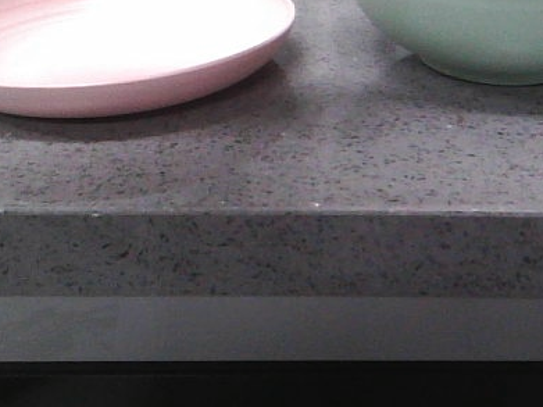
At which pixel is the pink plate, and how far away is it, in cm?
(11, 50), 39.4 cm
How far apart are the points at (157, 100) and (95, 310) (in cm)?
9.3
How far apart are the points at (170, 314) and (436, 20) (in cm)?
17.3
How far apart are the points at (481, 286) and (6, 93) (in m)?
0.208
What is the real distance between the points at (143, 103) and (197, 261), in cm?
7.7
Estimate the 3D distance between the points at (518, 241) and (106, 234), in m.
0.153
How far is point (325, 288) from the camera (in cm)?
26.2
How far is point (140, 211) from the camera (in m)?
0.251
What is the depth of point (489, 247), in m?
0.255
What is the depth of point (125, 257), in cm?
25.8
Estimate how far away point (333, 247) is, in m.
0.255
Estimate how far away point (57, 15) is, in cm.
43.7
